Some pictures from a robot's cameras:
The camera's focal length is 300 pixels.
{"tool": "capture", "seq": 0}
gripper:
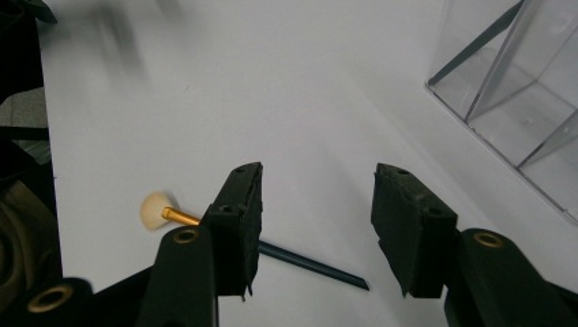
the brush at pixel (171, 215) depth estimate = 20 cm
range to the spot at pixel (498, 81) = 15 cm
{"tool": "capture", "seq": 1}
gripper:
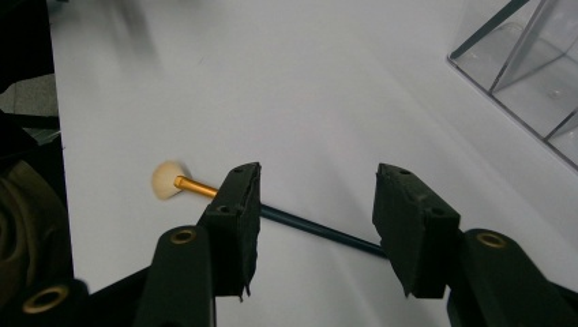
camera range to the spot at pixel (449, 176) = 17 cm
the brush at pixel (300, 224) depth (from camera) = 17 cm
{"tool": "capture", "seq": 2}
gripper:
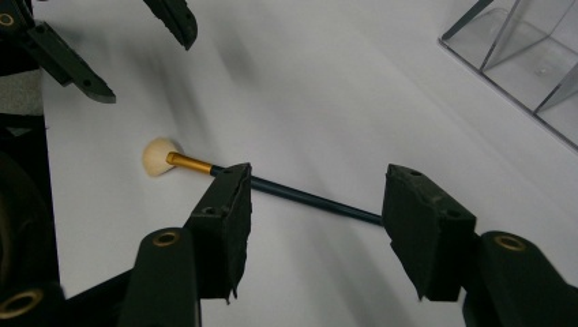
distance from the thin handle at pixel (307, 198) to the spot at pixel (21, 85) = 160 cm
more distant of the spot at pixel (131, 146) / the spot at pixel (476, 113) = the spot at pixel (131, 146)
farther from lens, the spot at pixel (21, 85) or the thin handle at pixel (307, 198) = the spot at pixel (21, 85)
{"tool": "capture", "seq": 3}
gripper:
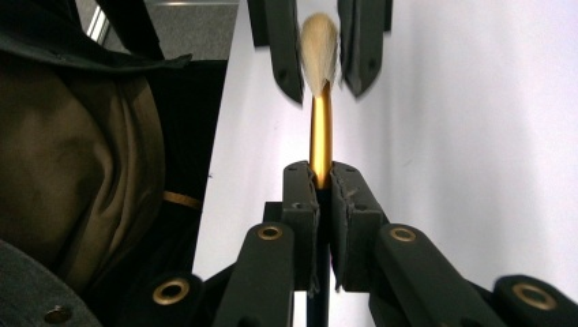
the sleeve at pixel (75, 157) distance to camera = 26 cm
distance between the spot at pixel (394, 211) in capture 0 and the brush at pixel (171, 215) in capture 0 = 16 cm
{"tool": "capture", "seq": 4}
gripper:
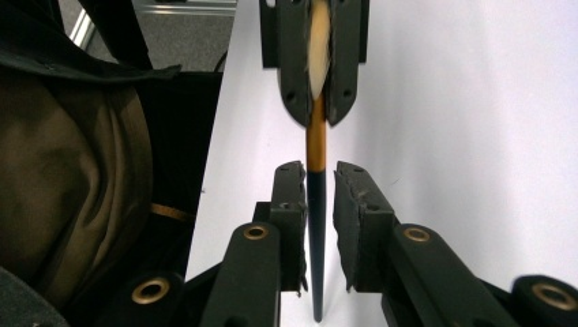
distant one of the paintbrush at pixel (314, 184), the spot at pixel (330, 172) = the spot at pixel (330, 172)
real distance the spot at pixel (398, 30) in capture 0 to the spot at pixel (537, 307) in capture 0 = 24 cm
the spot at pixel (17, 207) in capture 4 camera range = 23 cm
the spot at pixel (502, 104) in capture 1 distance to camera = 18 cm
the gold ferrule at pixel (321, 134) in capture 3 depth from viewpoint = 10 cm
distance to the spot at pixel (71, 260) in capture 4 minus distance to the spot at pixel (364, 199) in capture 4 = 18 cm
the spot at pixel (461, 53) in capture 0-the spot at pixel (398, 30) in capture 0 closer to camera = the spot at pixel (461, 53) in capture 0
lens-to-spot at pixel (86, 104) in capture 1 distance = 27 cm
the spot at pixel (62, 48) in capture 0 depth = 35 cm
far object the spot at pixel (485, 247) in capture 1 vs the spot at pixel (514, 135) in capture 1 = the spot at pixel (514, 135) in capture 1
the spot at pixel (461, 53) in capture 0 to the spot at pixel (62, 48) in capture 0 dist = 42 cm
